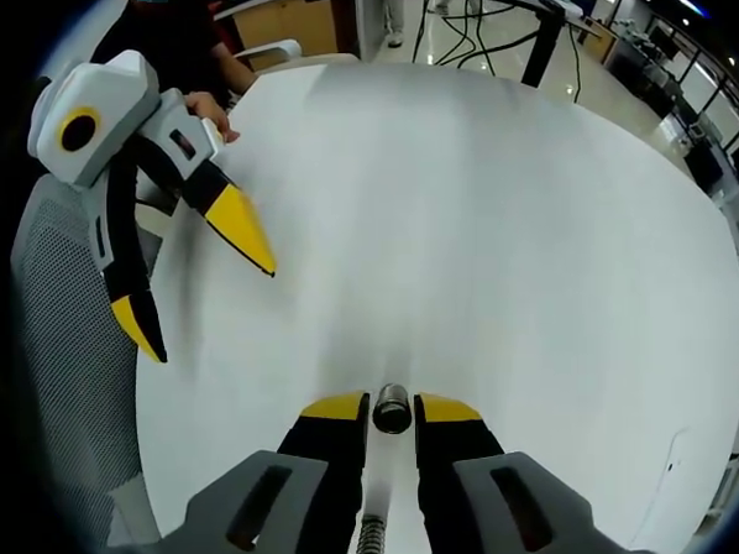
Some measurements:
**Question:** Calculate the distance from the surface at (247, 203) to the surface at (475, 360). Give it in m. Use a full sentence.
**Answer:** The direct distance between the surface at (247, 203) and the surface at (475, 360) works out to 0.162 m.

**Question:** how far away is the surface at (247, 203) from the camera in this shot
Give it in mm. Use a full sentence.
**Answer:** Along the camera's viewing axis, the surface at (247, 203) is 125 mm out.

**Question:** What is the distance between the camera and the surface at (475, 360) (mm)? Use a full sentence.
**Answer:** Looking through the camera, the surface at (475, 360) is about 150 mm away.

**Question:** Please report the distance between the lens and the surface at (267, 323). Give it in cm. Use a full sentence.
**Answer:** In this image, the depth of the surface at (267, 323) is roughly 16.8 cm.

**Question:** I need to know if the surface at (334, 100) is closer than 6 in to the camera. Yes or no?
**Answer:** No.

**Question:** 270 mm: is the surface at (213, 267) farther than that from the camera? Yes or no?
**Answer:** No.

